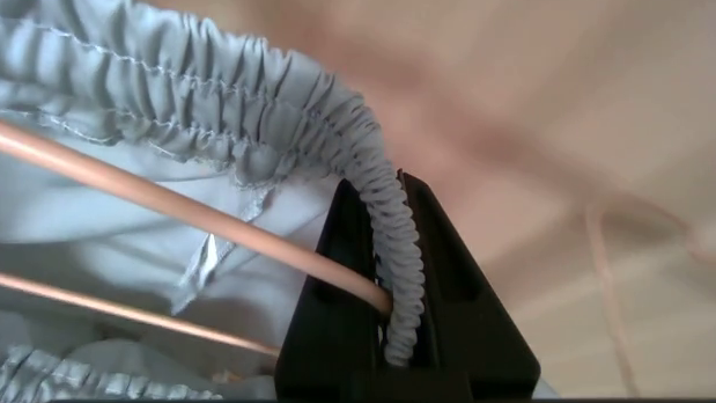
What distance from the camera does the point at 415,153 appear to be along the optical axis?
49.2cm

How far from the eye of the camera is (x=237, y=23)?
0.367 meters

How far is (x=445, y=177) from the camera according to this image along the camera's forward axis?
1.728ft

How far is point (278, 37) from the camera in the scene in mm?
371
